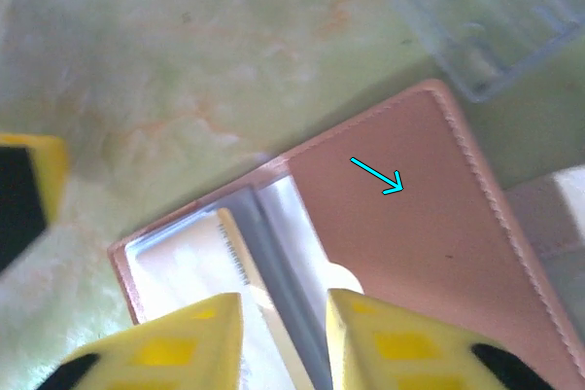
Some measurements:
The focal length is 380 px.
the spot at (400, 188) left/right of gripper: Right.
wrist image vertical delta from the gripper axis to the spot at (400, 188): Up by 1 cm.
